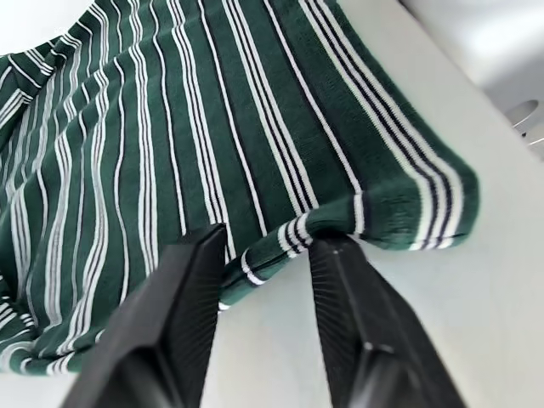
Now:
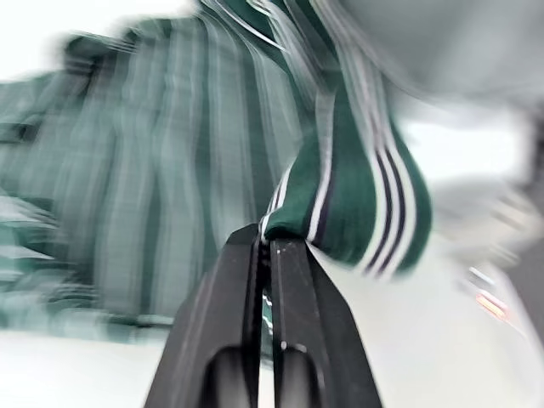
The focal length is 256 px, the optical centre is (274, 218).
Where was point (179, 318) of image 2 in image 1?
on the gripper
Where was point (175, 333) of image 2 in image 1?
on the gripper
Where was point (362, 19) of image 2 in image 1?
out of view
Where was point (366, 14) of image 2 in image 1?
out of view
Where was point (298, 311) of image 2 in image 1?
on the gripper
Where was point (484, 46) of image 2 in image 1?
out of view
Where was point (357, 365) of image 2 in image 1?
on the gripper
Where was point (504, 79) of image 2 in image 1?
out of view
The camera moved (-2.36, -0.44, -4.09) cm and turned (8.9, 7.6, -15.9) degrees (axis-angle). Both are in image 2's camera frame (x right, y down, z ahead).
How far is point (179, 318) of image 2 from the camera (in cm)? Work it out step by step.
Match in image 1: it moves with the camera, so can't triangulate
Depth by eye: about 5.8 cm
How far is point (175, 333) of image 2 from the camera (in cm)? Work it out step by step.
Match in image 1: it moves with the camera, so can't triangulate
Depth by eye: about 5.7 cm
